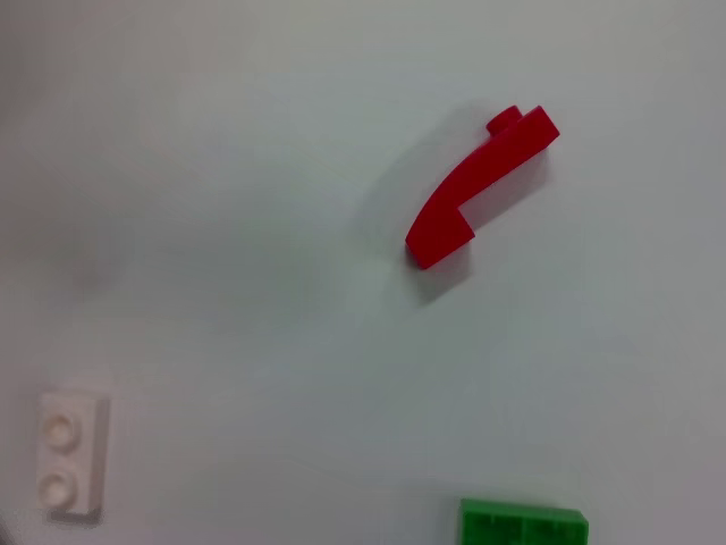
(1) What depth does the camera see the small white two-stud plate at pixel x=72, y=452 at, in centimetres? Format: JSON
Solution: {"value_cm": 18.6}
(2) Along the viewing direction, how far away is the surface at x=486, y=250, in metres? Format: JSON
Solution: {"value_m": 0.186}
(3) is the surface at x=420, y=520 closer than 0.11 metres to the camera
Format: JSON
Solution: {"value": false}
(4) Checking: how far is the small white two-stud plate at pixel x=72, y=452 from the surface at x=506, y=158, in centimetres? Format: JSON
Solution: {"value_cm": 13.8}
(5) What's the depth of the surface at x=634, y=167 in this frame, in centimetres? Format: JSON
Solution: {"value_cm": 18.3}
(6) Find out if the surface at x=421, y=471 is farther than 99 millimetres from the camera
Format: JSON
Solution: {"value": true}
